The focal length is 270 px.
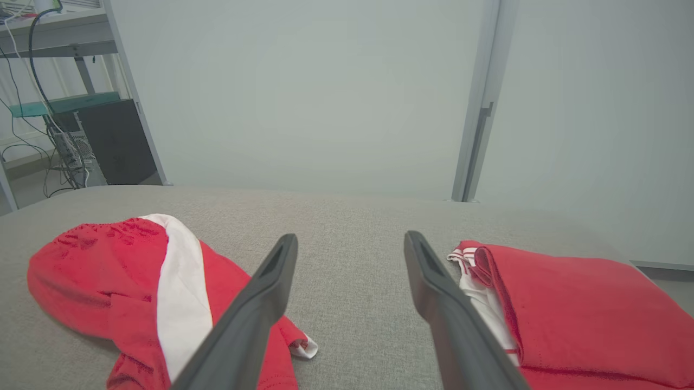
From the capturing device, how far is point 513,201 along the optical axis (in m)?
0.751

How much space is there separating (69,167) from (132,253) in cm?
165.3

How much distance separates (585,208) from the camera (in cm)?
72.9

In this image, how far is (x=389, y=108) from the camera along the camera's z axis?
0.698 meters

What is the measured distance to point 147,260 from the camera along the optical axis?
10.05 inches

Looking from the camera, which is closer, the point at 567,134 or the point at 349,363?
the point at 349,363

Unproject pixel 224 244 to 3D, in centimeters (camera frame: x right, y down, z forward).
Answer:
(-15.5, 3.5, 33.8)

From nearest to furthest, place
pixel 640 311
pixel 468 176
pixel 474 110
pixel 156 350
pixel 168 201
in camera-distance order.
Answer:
1. pixel 156 350
2. pixel 640 311
3. pixel 168 201
4. pixel 474 110
5. pixel 468 176

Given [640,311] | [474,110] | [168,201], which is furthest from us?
[474,110]

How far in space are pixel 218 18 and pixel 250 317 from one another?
852 mm

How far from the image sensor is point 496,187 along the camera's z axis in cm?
74.8

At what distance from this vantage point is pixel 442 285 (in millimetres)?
81

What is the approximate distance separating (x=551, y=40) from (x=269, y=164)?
0.777 meters

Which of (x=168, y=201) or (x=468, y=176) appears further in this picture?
(x=468, y=176)

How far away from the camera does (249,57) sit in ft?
2.286

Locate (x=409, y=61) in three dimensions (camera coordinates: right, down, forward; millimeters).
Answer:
(149, -375, 638)

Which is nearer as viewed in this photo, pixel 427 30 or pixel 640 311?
pixel 640 311

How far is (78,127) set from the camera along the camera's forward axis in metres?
1.265

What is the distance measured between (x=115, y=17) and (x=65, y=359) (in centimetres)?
92.2

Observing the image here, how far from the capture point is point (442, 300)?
3.04 inches

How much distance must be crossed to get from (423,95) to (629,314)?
600 millimetres

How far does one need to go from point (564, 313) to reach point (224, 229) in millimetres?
386

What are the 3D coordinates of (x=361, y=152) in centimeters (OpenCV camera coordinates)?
(4.1, -18.6, 76.9)
